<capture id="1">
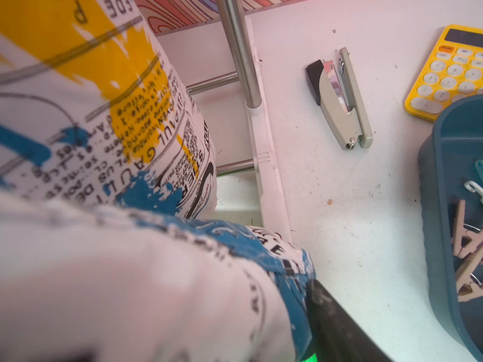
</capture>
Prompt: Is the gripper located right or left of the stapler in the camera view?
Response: left

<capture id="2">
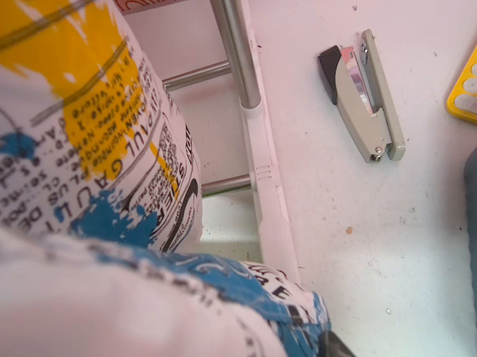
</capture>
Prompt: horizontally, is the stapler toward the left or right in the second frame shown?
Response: right

